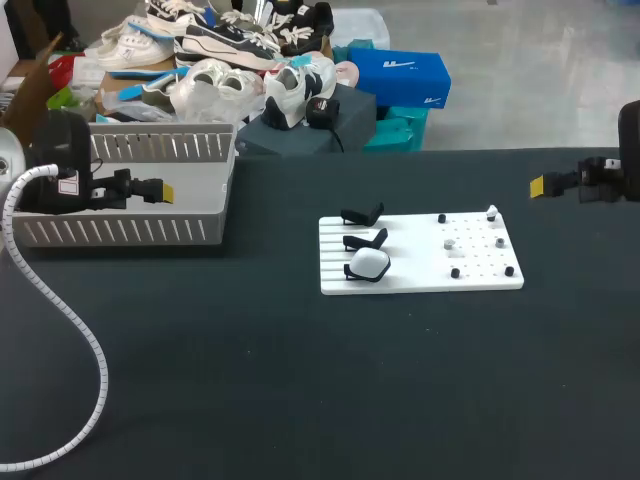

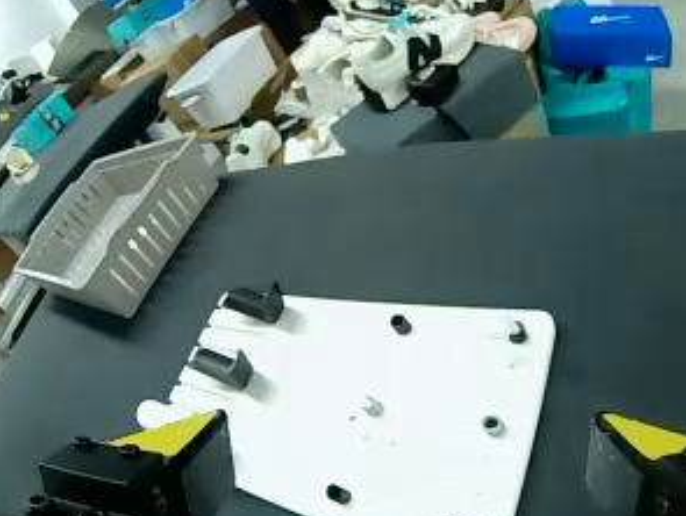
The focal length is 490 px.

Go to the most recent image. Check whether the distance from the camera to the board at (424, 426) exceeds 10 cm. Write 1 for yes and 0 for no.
1
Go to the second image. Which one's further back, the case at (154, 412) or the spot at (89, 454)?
The case at (154, 412) is farther.
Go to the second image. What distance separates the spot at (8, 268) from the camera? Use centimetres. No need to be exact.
I'd say 271 cm.
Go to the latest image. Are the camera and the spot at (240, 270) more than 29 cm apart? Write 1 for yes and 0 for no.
1
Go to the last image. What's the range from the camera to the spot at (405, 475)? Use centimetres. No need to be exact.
Around 26 cm.
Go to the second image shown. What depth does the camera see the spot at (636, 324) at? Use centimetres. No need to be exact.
Estimated at 25 cm.
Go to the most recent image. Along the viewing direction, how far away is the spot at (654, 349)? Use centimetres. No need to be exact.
It's roughly 24 cm from the lens.
